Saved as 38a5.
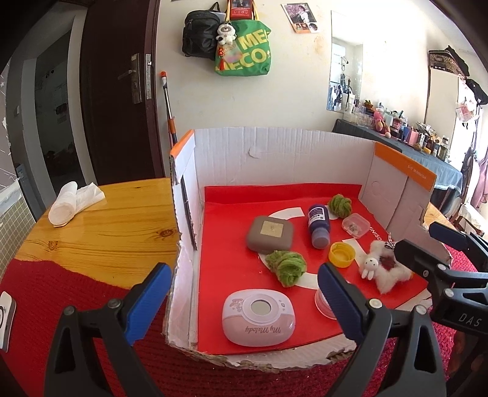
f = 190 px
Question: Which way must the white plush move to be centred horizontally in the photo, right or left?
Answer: left

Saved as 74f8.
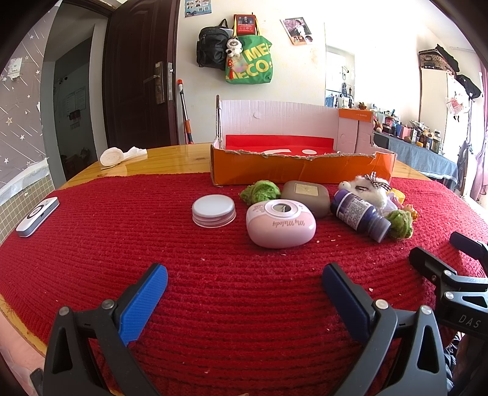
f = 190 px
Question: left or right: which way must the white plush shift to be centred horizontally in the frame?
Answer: left

